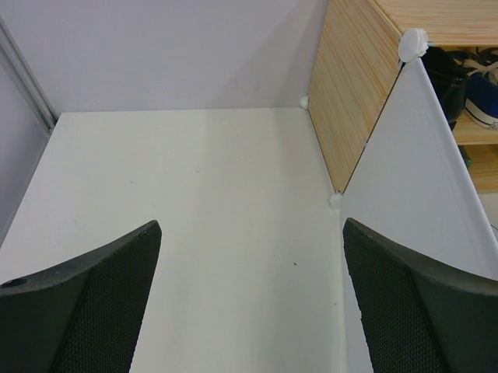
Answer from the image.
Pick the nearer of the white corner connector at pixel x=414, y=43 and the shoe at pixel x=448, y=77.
The white corner connector.
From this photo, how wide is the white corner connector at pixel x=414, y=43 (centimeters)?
3.1 centimetres.
